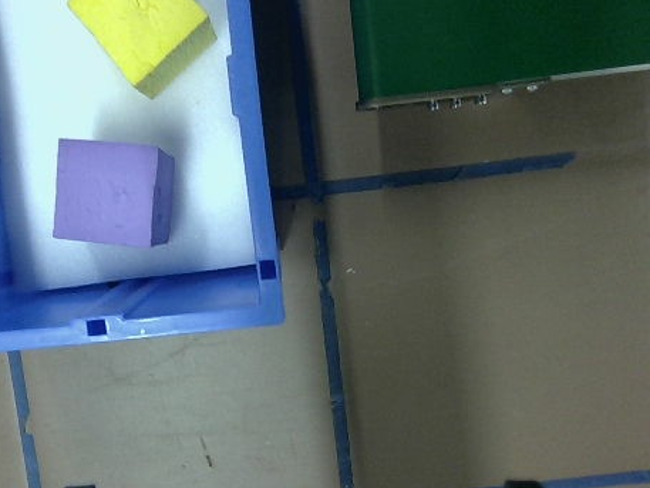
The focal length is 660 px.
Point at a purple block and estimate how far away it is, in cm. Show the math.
Position in the image: (113, 189)
Edge pixels: (110, 246), (118, 142)
Size in pixels = √((118 - 110)² + (246 - 142)²) = 104 px
Physical size ≈ 6.2 cm
Depth = focal length · physical size / size in pixels = 660 · 6.2 / 104 = 39.3 cm
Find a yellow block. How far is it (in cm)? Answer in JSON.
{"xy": [142, 16], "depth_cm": 37.9}
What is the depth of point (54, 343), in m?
0.355
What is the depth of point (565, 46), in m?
0.384
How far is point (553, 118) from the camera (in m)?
0.456
